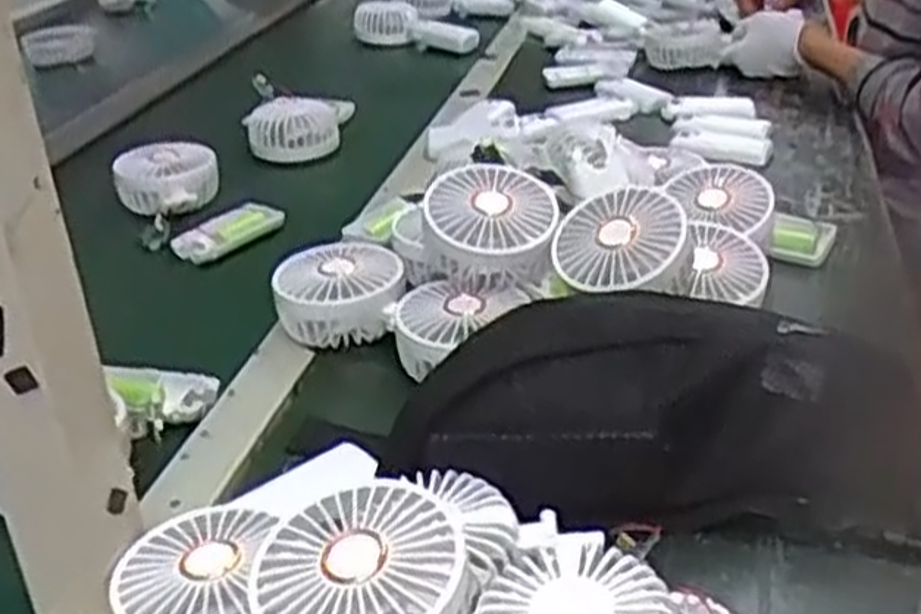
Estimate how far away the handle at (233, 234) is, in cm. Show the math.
Edges: (177, 257), (276, 208)
Physical span ≈ 9.2 cm
Span in pixels = √((276 - 177)² + (257 - 208)²) = 110 px
Focal length ≈ 1090 px
Distance = focal length × physical span / span in pixels = 1090 × 9.2 / 110 = 91.2 cm
